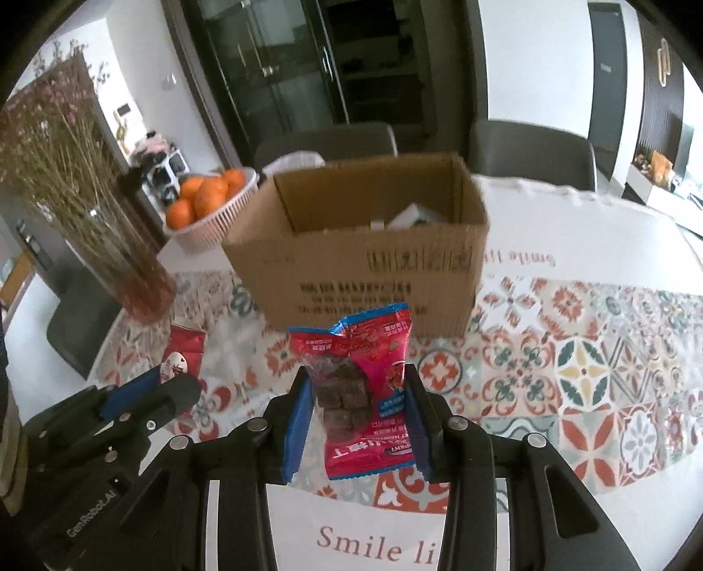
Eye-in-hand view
<question>What's the range from the camera to the surface at column 499, row 240?</question>
<answer>~0.377 m</answer>
<question>Say the depth of the surface at column 512, row 337.</question>
<answer>~0.279 m</answer>
<question>how far away is the open-topped brown cardboard box at pixel column 365, row 268 from the camera in this shot
Answer "NOT_FOUND" if you can't see it.</question>
<answer>~0.223 m</answer>
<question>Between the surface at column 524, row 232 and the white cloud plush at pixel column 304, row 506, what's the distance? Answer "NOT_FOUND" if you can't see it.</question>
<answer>NOT_FOUND</answer>
